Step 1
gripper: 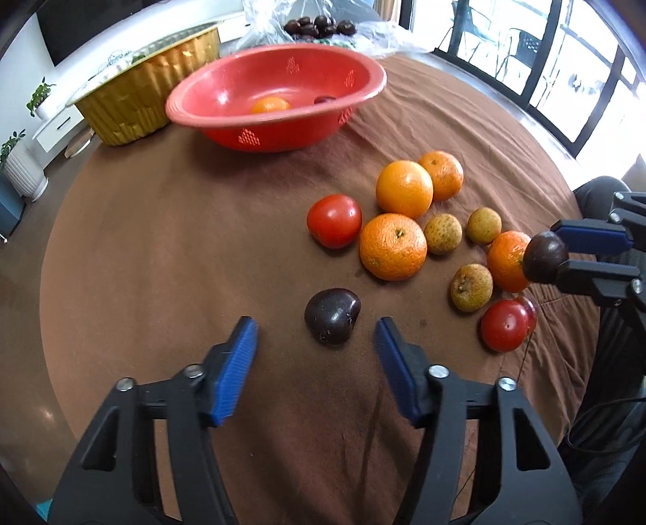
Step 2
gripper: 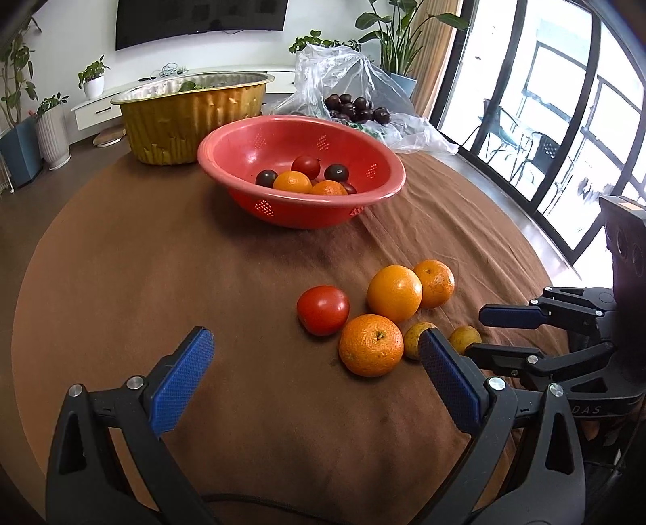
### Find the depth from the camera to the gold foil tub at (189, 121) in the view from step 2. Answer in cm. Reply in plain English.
The distance from the camera to the gold foil tub at (189, 121) in the view from step 2 is 22.4 cm.

